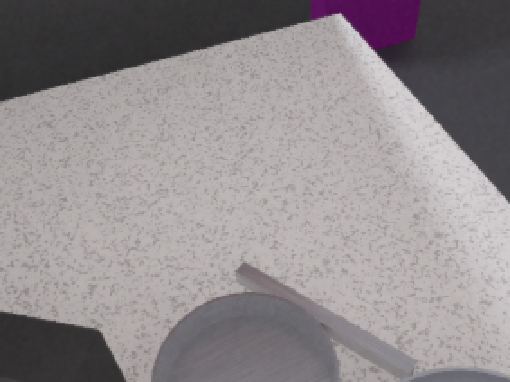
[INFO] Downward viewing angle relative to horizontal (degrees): 47
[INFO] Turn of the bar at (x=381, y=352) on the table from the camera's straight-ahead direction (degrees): 49
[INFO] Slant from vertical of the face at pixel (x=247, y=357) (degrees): 90
